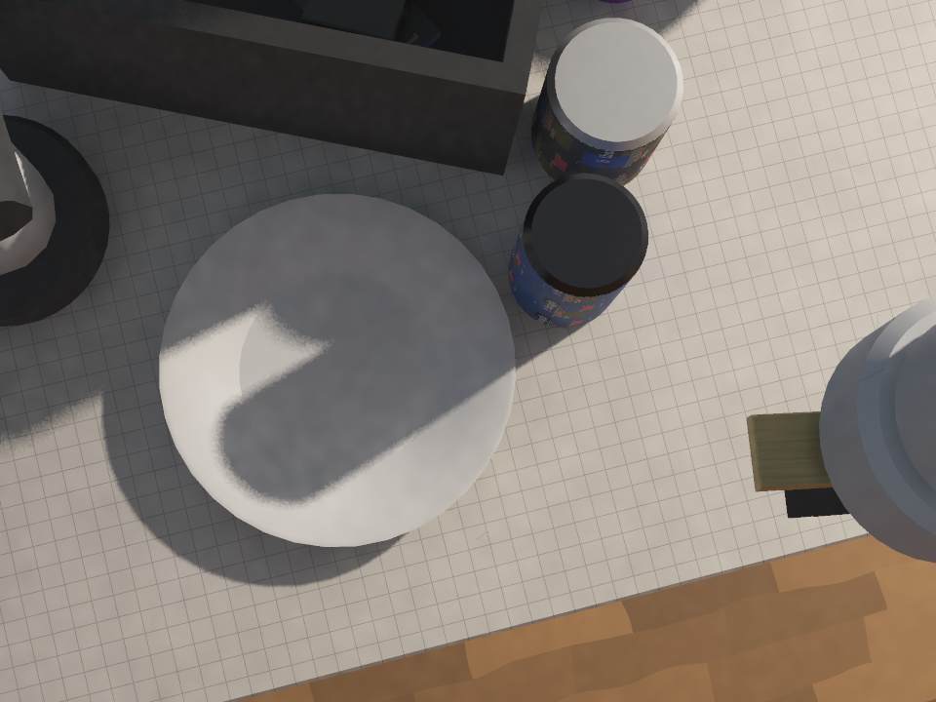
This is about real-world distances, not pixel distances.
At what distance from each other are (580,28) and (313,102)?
15.1 centimetres

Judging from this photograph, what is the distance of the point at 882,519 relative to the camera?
45.8 cm

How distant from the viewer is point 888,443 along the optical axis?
444 millimetres

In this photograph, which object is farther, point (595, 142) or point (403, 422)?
point (403, 422)

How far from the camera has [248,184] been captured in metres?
0.950

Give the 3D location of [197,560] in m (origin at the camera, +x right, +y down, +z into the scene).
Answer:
(-0.156, 0.121, 0.921)

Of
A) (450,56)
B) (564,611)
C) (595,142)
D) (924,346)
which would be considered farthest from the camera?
(564,611)

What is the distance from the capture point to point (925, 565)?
168.1cm

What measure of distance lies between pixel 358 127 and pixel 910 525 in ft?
1.732

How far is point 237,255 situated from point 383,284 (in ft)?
0.285

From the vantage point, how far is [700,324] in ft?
3.122

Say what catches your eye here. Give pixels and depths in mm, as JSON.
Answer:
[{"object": "can", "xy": [577, 250], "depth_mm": 830}]

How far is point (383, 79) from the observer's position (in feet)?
2.653

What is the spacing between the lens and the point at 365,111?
0.874 metres

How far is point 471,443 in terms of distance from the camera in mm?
920

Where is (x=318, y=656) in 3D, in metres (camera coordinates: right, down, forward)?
(-0.086, 0.176, 0.917)

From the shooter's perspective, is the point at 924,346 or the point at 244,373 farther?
the point at 244,373

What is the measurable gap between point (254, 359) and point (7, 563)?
18.3 cm
